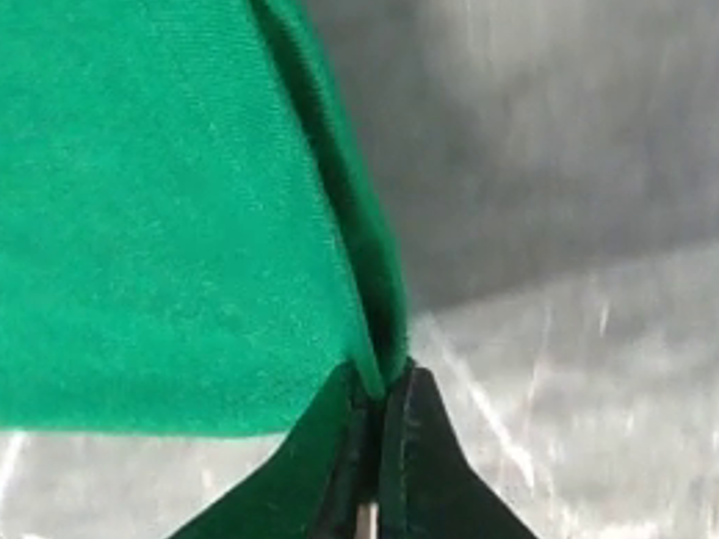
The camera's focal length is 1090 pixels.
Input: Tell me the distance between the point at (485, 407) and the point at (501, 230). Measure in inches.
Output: I'd say 1.6 in.
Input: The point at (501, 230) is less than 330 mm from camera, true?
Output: yes
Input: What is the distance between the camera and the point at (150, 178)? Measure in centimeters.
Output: About 15.0 cm.
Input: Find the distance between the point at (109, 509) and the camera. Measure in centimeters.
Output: The depth is 22.4 cm.
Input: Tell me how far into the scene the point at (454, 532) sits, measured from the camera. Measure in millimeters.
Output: Somewhere near 88 mm.
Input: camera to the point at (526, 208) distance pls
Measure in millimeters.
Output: Somewhere near 144 mm.
